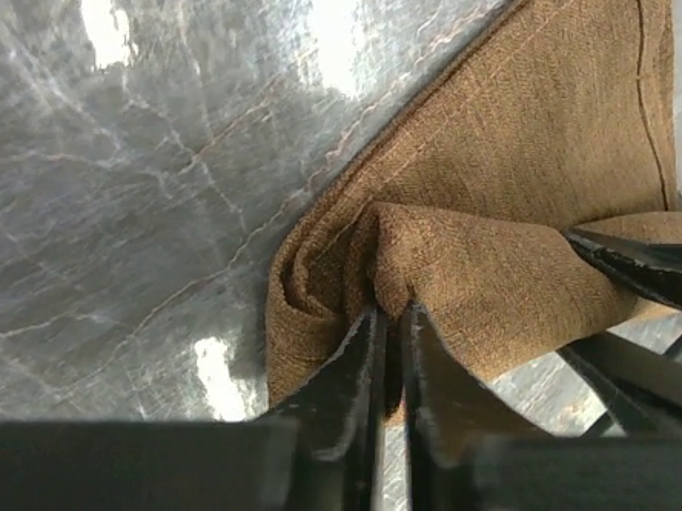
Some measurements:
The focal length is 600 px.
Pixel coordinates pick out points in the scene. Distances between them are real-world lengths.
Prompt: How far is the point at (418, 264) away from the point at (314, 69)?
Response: About 5.1 cm.

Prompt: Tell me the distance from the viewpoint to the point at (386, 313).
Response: Depth: 13.8 cm.

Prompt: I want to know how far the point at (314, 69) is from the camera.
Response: Its depth is about 12.3 cm.

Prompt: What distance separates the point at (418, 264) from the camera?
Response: I'd say 14.3 cm.

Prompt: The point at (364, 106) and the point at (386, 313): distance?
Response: Best guess: 4.7 cm.

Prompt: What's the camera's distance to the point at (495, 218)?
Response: 17.3 cm from the camera.

